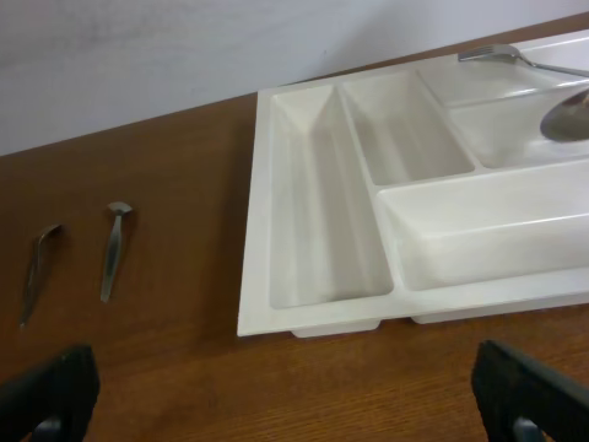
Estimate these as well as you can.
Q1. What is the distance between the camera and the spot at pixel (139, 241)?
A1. 373 millimeters

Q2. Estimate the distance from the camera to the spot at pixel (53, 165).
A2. 525 millimeters

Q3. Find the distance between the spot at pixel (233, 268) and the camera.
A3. 326 millimeters

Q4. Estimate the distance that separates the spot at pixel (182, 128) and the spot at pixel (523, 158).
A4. 407 millimeters

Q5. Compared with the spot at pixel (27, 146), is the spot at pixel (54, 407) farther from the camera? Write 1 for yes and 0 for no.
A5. 0

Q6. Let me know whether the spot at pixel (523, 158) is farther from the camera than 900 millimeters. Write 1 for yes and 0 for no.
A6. 0

